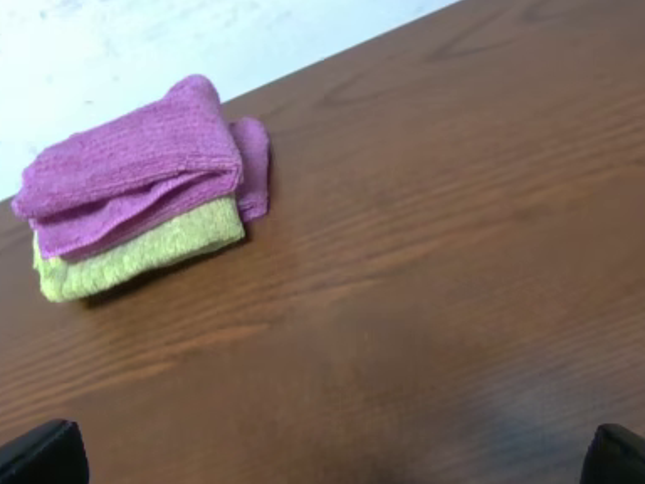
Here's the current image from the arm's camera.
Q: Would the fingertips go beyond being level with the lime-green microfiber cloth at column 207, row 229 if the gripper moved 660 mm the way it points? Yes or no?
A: Yes
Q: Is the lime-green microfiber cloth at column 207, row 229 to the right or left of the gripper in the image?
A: left
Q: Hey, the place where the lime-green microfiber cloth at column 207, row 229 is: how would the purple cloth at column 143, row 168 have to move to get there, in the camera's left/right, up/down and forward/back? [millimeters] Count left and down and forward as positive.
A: [-37, +38, +22]
